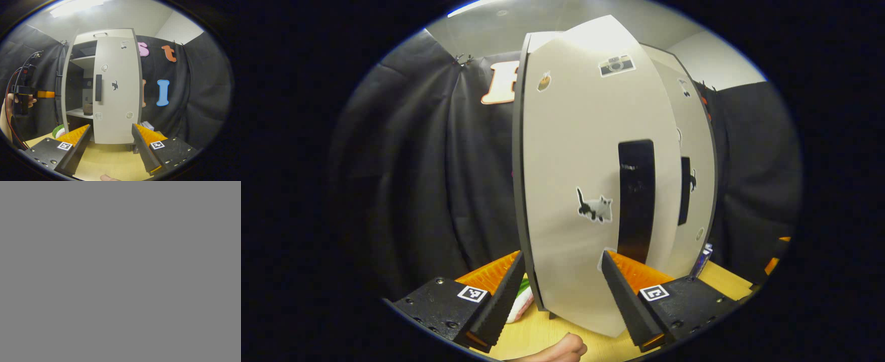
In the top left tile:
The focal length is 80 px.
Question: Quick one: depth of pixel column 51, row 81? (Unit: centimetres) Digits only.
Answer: 74.5

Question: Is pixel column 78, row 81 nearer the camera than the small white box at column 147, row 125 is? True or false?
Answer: false

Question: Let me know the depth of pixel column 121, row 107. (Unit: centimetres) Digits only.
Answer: 44.7

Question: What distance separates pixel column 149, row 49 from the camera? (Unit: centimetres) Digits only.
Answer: 81.4

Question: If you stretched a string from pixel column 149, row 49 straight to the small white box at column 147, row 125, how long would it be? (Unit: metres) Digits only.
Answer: 0.909

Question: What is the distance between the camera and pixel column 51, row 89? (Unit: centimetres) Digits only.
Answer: 74.2

